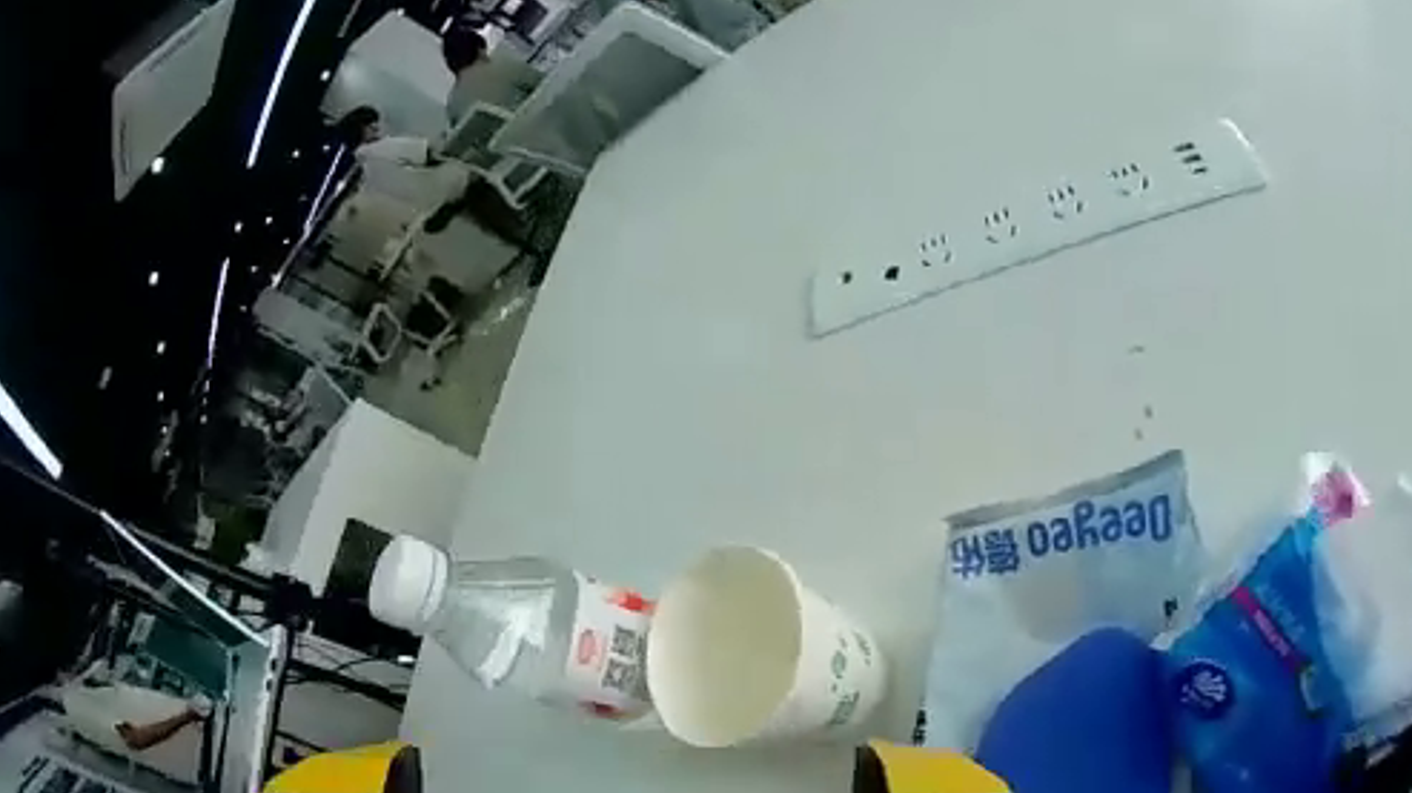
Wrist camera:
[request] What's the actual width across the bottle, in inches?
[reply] approx. 2.0 inches
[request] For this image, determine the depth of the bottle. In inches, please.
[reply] approx. 8.6 inches
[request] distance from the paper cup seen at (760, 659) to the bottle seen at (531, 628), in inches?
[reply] approx. 3.3 inches
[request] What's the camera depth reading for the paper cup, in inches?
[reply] approx. 7.9 inches
